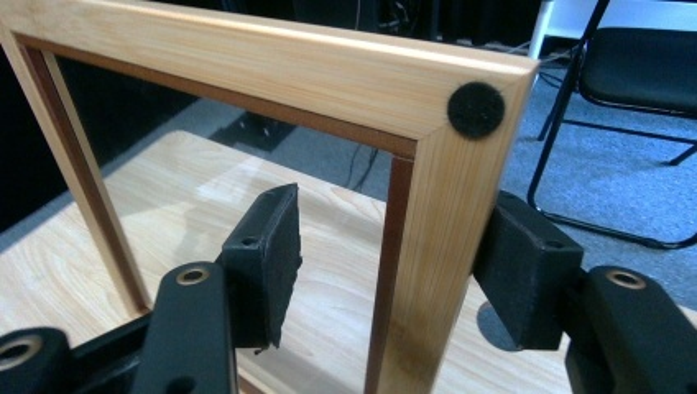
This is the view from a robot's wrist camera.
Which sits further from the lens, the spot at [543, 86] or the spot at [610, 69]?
the spot at [543, 86]

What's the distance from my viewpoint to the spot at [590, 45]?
949 mm

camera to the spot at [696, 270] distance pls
947 mm

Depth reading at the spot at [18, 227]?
1258 mm

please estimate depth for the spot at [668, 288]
923 mm

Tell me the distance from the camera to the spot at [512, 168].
1269 mm

